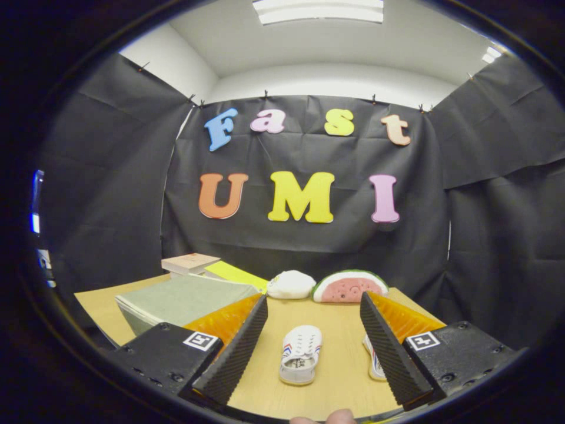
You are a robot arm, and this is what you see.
<question>Answer this for the image: pixel column 215, row 272 closer to the camera than the white shoe located at column 300, row 355? Return a boolean.</question>
<answer>False</answer>
<question>Answer this for the image: pixel column 316, row 340 closer to the camera than pixel column 338, row 123? Return a boolean.</question>
<answer>True</answer>
<question>Answer this for the image: pixel column 264, row 191 closer to the camera than pixel column 208, row 92? Return a boolean.</question>
<answer>True</answer>
<question>Answer this for the image: pixel column 302, row 264 closer to the camera than pixel column 396, row 308? Return a boolean.</question>
<answer>False</answer>
<question>Distance, the white shoe located at column 300, row 355 to pixel column 396, row 308? In cm, please. No need to be exact. Spell it out.</question>
<answer>Twenty-nine centimetres</answer>
